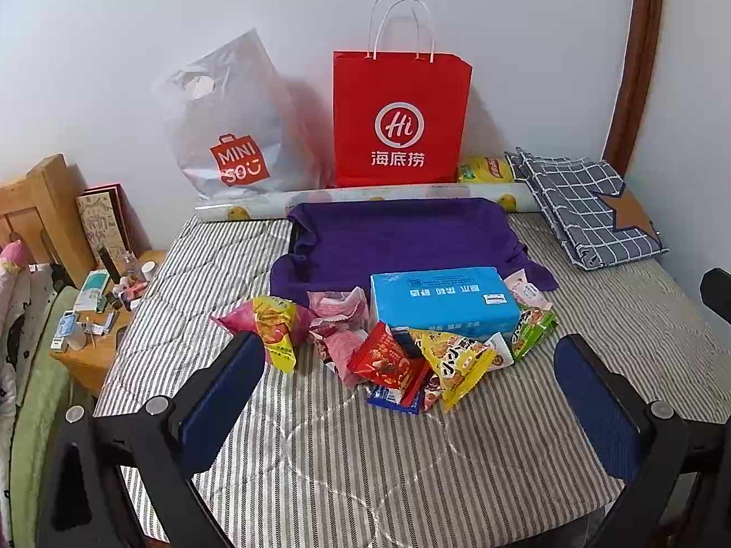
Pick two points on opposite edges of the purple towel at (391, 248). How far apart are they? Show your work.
True size ≈ 34.5 cm
Edges: (281, 256), (519, 240)
Size in the image = sqrt((519 - 281)^2 + (256 - 240)^2) = 239 px
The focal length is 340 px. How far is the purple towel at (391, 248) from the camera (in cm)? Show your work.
Depth = focal length * true size / size in the image = 340 * 34.5 / 239 = 49.1 cm
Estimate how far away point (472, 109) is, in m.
0.687
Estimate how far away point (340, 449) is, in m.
0.265
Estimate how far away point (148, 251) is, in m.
0.734
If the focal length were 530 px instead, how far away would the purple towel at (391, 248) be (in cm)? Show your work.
Depth = focal length * true size / size in the image = 530 * 34.5 / 239 = 76.5 cm
